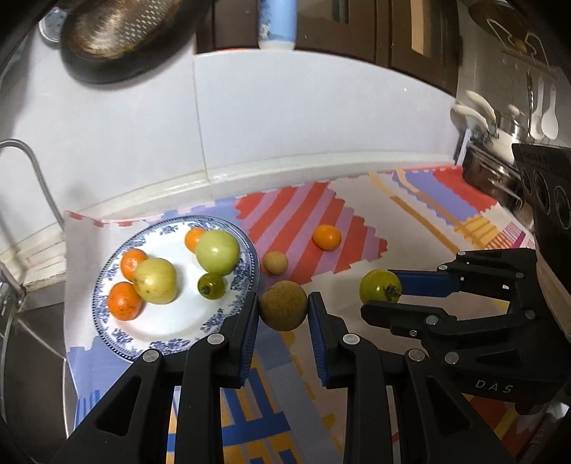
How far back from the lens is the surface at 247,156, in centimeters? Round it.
Approximately 33 centimeters
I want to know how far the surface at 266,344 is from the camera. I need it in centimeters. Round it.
Approximately 18 centimeters
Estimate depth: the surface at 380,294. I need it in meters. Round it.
Approximately 0.13 meters
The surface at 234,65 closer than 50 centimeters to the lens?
Yes
